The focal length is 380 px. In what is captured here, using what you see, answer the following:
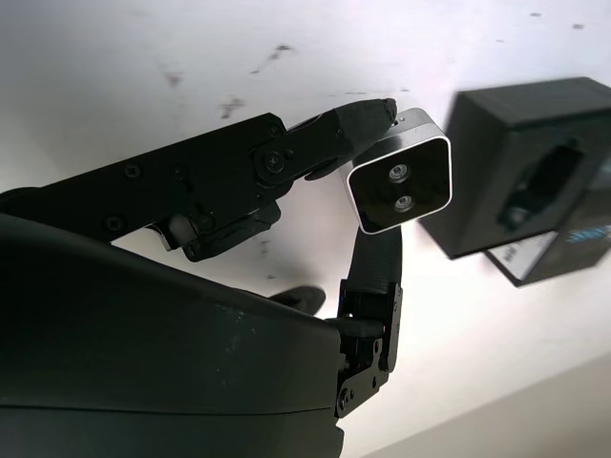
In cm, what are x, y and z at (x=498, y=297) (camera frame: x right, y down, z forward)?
(19.6, 7.1, 39.4)

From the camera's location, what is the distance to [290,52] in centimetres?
14.8

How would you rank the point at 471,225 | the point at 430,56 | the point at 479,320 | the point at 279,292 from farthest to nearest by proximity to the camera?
1. the point at 479,320
2. the point at 279,292
3. the point at 471,225
4. the point at 430,56

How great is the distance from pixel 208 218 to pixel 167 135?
8.6 cm

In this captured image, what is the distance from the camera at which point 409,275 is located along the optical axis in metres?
0.297

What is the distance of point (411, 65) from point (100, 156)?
139mm

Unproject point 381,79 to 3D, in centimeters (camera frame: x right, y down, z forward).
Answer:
(3.1, -6.8, 17.0)

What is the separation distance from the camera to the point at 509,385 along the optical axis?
2.384ft

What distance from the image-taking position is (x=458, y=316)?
389 mm

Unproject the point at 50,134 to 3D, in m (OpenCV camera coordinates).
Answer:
(-0.098, -0.036, 0.138)

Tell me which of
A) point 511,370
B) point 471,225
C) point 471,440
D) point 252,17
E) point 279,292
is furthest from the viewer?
point 471,440

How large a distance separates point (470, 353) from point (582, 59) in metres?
0.395

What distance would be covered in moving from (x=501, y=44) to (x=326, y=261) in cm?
15.3

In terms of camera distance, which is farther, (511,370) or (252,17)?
(511,370)

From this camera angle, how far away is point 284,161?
91 mm

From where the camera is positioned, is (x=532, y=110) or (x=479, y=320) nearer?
(x=532, y=110)

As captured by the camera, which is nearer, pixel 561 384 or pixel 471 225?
pixel 471 225

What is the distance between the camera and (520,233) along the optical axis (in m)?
0.229

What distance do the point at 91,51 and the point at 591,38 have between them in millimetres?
235

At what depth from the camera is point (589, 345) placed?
28.78 inches

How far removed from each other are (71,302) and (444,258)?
283 millimetres

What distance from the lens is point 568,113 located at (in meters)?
0.171

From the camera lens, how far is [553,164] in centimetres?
20.9
